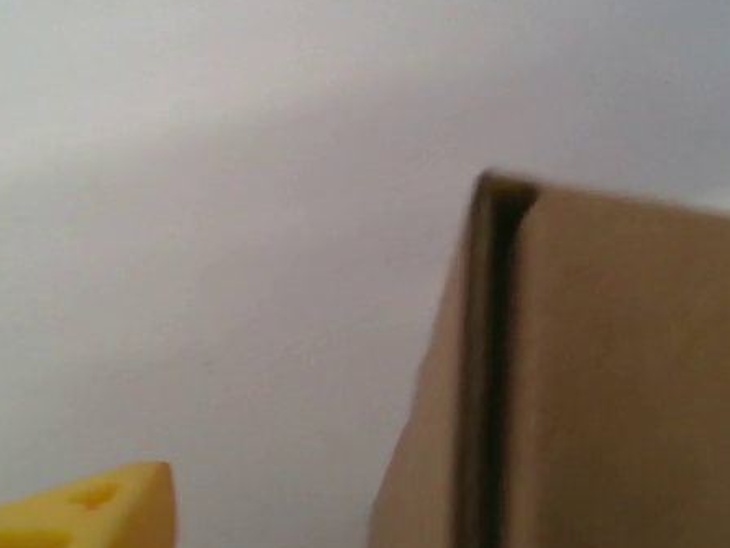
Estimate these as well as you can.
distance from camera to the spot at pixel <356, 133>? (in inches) About 7.2 inches
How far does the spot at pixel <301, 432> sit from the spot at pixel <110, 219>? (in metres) About 0.075 metres
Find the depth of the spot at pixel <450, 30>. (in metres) About 0.210 metres
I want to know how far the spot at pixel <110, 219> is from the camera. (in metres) About 0.162 metres
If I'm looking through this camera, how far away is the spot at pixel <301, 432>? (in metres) About 0.135 metres
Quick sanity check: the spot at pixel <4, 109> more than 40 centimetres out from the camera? Nope
